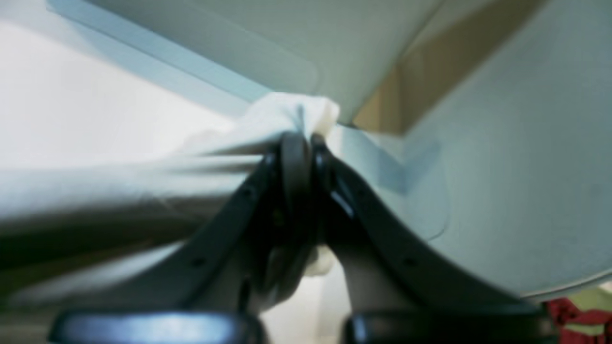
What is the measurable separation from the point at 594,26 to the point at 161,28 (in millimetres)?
634

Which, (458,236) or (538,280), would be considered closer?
(538,280)

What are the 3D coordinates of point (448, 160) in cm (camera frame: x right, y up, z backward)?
(23.4, 2.0, -43.3)

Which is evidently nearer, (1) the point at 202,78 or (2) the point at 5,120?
(2) the point at 5,120

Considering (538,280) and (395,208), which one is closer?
(538,280)

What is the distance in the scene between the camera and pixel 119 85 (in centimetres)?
42.0

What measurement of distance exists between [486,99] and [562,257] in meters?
0.242

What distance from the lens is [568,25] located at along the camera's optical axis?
303 millimetres

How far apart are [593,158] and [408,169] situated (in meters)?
0.302

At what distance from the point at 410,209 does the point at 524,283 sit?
22.5 cm

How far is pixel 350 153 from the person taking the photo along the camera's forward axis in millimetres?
545

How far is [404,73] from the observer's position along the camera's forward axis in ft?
2.251

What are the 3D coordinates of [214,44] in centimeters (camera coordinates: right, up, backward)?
(-17.4, 24.1, -49.3)

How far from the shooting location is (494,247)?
0.315m

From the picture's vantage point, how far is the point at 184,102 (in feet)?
1.489

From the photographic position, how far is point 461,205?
1.246ft

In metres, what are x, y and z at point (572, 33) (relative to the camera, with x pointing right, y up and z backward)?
(0.307, 0.161, -0.297)

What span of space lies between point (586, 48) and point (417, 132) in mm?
283

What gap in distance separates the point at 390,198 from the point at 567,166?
280 mm

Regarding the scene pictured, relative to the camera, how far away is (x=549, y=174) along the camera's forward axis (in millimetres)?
279

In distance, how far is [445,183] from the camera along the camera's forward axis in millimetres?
425

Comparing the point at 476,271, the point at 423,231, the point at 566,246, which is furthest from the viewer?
the point at 423,231

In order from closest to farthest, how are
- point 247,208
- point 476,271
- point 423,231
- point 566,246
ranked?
1. point 247,208
2. point 566,246
3. point 476,271
4. point 423,231
